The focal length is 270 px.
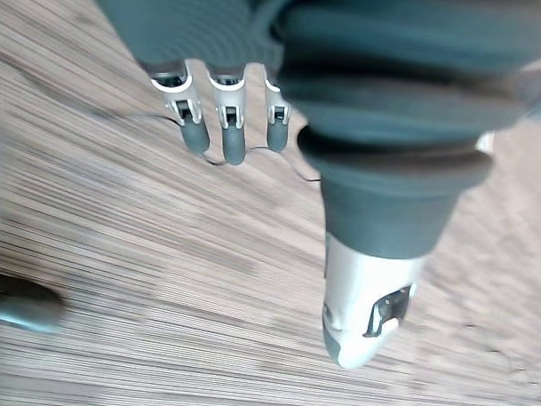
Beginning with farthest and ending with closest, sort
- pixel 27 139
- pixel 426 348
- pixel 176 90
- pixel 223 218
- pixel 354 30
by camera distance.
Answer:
pixel 426 348 > pixel 223 218 > pixel 27 139 > pixel 176 90 > pixel 354 30

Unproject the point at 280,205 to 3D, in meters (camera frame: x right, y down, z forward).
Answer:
(0.024, 0.007, 0.692)

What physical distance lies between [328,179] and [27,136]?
0.56 meters

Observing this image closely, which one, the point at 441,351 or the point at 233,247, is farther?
the point at 441,351

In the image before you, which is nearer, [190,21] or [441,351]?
[190,21]

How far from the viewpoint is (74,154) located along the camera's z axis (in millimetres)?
481

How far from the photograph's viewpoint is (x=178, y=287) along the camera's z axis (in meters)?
0.57

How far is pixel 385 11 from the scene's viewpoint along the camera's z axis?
0.04 meters

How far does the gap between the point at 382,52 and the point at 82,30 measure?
2.045 ft

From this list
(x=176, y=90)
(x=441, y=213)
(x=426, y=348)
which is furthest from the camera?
(x=426, y=348)

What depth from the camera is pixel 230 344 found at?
0.64m

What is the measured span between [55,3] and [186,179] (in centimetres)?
36.2

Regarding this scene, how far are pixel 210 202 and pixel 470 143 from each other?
0.57 metres

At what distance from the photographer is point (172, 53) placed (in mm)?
80

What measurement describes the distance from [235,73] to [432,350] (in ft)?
4.04

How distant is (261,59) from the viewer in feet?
0.24

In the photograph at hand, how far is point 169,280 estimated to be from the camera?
559mm

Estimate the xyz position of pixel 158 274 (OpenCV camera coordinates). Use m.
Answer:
(-0.227, 0.144, 0.548)

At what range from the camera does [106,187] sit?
1.657 feet

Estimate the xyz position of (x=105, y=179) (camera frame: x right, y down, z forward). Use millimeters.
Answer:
(-303, -44, 504)

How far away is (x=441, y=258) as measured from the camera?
3.323ft

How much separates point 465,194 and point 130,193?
1229 millimetres
